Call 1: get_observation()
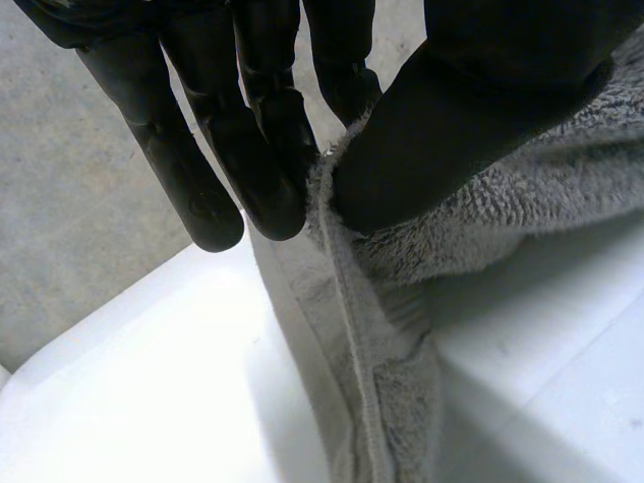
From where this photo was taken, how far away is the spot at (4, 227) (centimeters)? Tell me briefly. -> Maybe 52.9 cm.
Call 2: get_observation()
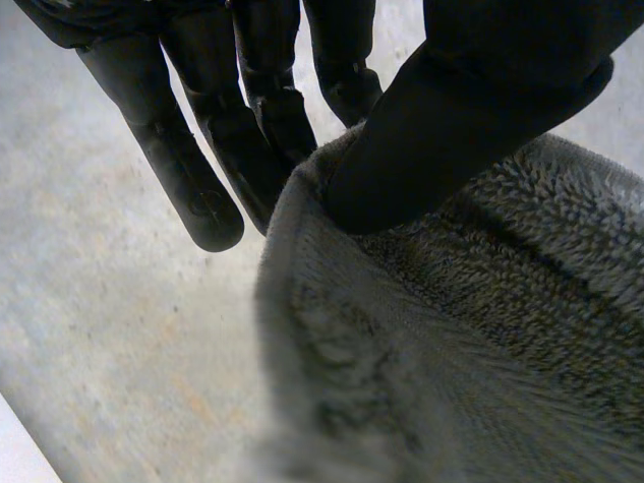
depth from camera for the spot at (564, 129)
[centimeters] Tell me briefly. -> 86.1 cm from the camera.
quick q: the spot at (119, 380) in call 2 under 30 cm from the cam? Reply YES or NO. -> NO.
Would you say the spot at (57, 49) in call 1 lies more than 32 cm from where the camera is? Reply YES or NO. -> YES.
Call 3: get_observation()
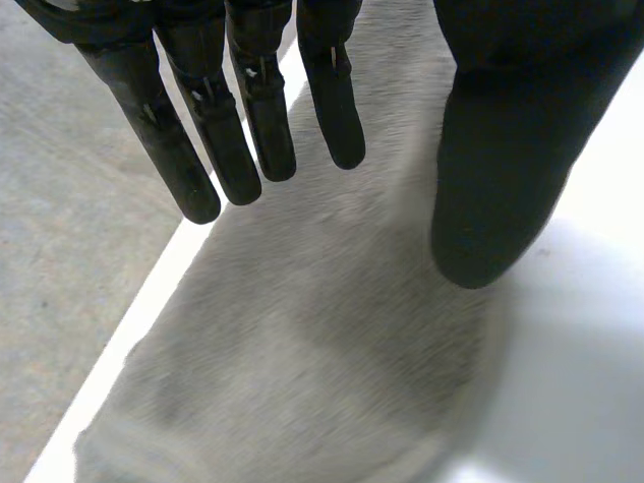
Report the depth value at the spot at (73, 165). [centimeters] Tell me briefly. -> Looks like 57.7 cm.
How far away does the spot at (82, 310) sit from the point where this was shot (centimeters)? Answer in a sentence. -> It's roughly 57.9 cm from the lens.
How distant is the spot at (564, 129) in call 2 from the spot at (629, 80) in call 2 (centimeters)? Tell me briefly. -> Straight line: 22.4 cm.
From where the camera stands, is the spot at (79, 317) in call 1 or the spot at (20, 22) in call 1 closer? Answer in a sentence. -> Pretty sure it's the spot at (20, 22) in call 1.
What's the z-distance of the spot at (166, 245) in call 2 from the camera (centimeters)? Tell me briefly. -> 78.9 cm from the camera.
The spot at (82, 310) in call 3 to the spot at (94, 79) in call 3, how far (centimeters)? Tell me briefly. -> ~34.3 cm
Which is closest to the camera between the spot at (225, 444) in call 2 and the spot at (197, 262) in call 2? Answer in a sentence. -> The closer one is the spot at (225, 444) in call 2.
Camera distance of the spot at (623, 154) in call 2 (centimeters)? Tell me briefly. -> 83.7 cm or so.
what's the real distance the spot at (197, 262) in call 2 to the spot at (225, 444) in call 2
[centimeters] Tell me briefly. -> Around 32.8 cm, point to point.
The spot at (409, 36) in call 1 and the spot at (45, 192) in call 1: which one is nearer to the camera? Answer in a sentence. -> The closer one is the spot at (45, 192) in call 1.
